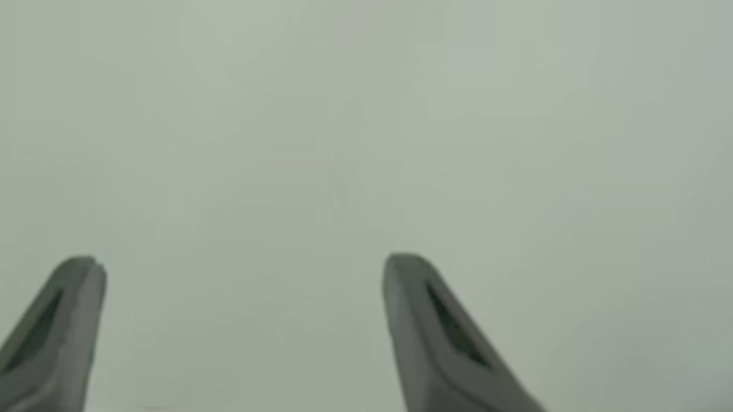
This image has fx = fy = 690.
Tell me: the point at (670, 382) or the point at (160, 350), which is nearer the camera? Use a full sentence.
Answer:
Of the point at (670, 382) and the point at (160, 350), the camera is closer to the point at (160, 350).
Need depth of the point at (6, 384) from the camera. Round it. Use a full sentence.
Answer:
The estimated depth of the point at (6, 384) from the camera is 8 centimeters.
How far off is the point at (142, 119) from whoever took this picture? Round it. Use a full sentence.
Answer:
From where the picture was taken, the point at (142, 119) is about 55 centimeters away.
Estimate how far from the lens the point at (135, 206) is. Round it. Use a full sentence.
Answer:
By my estimate, the point at (135, 206) is 58 centimeters from the camera.
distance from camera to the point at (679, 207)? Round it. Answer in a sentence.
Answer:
The camera's distance to the point at (679, 207) comes out to 66 centimeters.
